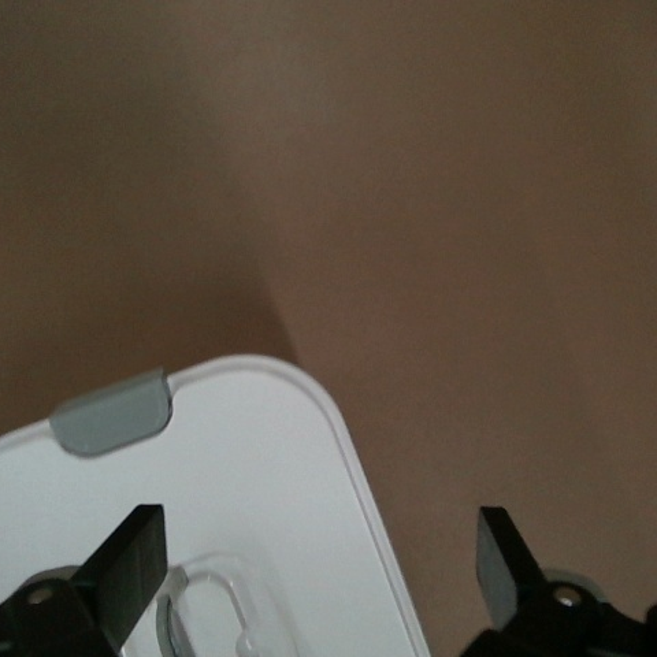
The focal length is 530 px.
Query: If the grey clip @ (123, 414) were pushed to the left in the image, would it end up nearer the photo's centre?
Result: No.
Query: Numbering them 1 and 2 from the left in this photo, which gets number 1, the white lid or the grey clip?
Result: The grey clip.
